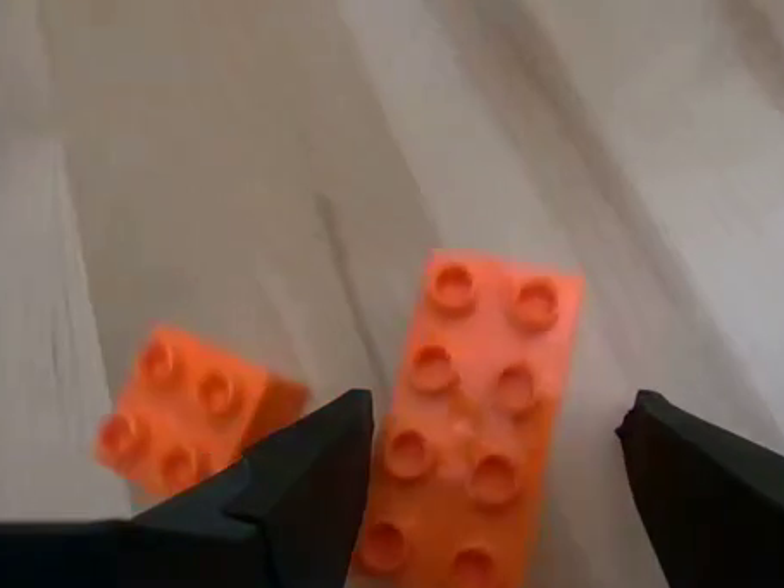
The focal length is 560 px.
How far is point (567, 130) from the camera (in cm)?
13.6
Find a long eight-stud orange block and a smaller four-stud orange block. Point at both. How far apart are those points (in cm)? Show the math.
Long eight-stud orange block: pixel (469, 431), depth ~ 10.2 cm
Smaller four-stud orange block: pixel (181, 411), depth ~ 11.6 cm
Gap across the image ~ 5.9 cm
Depth gap = 11.6 - 10.2 = 1.4 cm
Total distance = sqrt(gap across the image**2 + depth gap**2) = sqrt(5.9**2 + 1.4**2) = 6.1 cm
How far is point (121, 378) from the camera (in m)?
0.142
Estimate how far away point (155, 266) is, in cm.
14.9
